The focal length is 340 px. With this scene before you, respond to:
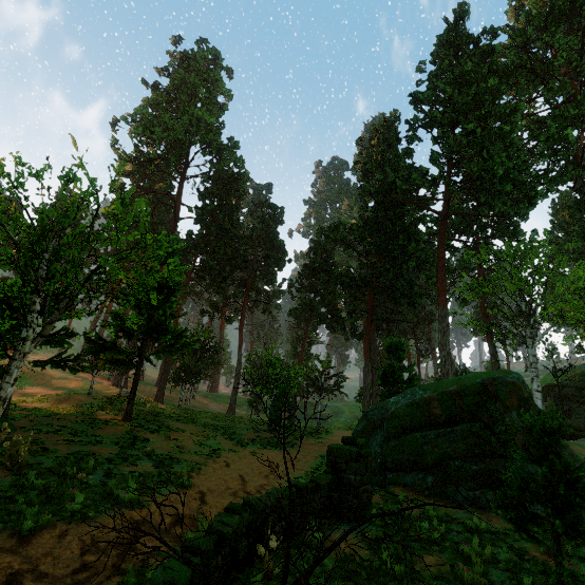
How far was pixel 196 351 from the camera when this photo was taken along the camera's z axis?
1683 inches

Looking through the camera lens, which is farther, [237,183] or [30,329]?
[237,183]

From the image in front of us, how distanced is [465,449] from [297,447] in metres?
10.9

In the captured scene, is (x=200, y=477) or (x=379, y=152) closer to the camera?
(x=200, y=477)

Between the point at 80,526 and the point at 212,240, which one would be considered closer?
the point at 80,526

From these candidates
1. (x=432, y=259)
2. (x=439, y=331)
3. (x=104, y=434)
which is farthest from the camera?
(x=432, y=259)

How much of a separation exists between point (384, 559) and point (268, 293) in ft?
137

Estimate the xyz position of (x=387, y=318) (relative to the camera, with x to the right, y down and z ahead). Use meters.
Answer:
(11.40, 3.08, 41.26)

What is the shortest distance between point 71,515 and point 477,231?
133 ft

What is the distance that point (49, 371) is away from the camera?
140 feet

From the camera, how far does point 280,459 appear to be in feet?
56.1

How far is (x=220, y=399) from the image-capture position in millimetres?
53812

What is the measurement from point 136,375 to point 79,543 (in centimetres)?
1377

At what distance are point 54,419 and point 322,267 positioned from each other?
31.8 metres

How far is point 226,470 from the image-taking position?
1452 cm

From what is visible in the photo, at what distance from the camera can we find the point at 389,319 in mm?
39314

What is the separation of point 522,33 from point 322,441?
3841 centimetres

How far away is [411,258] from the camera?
3147cm

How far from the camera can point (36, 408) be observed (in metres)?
25.5

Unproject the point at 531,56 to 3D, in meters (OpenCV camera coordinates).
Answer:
(23.44, -23.20, 33.17)

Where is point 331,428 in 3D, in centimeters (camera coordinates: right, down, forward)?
(318, 1126, 2847)

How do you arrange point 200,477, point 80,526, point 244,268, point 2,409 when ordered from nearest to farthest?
point 80,526, point 2,409, point 200,477, point 244,268

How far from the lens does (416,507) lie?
2367mm
